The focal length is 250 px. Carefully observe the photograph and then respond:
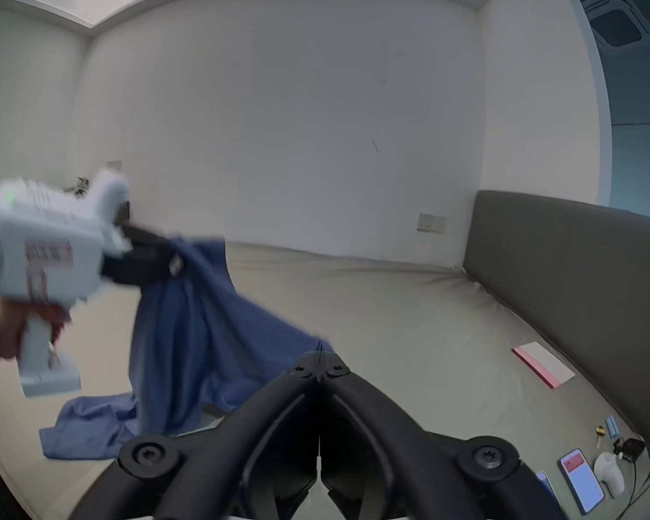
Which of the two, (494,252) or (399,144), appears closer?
(494,252)

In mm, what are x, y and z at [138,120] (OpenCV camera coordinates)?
(-1270, -936, 1182)

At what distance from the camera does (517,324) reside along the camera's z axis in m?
0.758

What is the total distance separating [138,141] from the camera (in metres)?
1.226

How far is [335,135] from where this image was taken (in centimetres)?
122.3

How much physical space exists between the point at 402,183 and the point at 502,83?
0.874m

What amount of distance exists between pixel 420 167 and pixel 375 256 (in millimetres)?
569

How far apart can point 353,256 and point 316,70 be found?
1.098 meters

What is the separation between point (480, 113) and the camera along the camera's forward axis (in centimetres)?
113.0

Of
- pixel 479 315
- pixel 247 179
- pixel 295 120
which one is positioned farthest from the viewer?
pixel 247 179

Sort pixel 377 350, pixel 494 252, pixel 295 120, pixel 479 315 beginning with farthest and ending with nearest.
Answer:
1. pixel 295 120
2. pixel 494 252
3. pixel 479 315
4. pixel 377 350

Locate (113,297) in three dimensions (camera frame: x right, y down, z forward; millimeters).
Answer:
(-743, 141, 655)

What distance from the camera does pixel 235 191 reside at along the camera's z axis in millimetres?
1323

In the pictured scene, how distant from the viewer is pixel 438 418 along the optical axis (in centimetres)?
40.4

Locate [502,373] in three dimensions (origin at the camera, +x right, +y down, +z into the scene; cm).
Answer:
(48.3, 31.3, 51.7)

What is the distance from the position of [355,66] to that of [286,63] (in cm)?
39.7

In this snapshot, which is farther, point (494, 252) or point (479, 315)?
point (494, 252)

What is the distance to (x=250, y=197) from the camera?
1331mm

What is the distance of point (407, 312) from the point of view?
2.741 feet

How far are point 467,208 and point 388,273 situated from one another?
2.187ft

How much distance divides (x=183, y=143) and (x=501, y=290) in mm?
1916

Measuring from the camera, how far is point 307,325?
0.712 m
